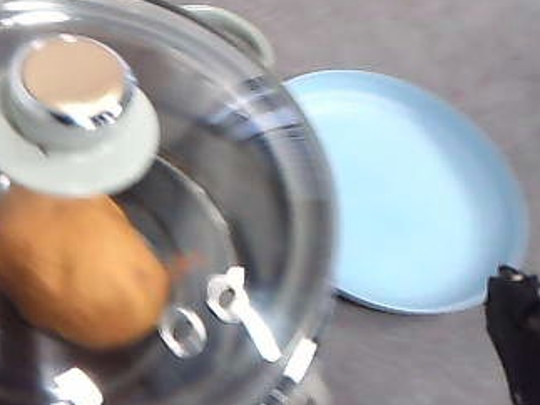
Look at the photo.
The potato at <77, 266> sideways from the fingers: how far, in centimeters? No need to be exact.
7 centimeters left
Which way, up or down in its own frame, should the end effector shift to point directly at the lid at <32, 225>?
down
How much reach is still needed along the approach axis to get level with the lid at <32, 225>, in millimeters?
195 millimeters
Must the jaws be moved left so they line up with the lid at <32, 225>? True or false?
true
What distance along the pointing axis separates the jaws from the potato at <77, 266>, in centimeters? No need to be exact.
18 centimeters
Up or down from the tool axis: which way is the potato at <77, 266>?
down
